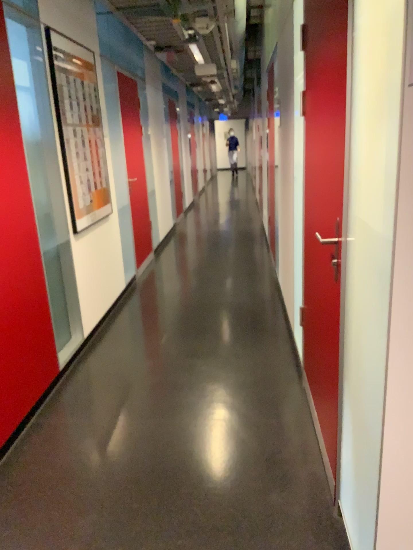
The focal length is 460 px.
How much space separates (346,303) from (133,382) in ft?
5.65

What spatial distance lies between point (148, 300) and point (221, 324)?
923 millimetres

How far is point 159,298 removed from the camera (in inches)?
172

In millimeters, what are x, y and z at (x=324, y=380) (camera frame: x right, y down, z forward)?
(571, 534, 2217)

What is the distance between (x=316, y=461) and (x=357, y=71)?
5.36ft

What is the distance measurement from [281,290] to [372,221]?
3047 mm

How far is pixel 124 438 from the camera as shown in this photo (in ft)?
7.58

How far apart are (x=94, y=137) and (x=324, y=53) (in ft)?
7.52

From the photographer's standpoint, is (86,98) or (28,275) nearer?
(28,275)

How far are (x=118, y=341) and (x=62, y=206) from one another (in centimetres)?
108

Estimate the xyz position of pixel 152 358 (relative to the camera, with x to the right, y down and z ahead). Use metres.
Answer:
(-0.36, 0.62, 3.17)

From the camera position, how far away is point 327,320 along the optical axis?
7.04 ft

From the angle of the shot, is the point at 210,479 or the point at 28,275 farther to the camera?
the point at 28,275

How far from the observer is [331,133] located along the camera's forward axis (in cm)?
179

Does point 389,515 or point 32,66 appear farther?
point 32,66

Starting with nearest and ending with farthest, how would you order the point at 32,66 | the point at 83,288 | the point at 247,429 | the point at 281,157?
the point at 247,429 < the point at 32,66 < the point at 83,288 < the point at 281,157

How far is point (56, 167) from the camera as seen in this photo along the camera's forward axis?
2980mm

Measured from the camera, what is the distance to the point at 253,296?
4285mm

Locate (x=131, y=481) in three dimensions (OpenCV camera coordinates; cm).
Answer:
(-32, 93, 202)

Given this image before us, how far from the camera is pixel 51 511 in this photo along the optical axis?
6.18ft

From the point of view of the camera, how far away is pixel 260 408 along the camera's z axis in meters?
2.51

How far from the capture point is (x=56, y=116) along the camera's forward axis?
299 cm

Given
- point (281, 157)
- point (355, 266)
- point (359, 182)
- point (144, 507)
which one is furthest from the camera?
point (281, 157)
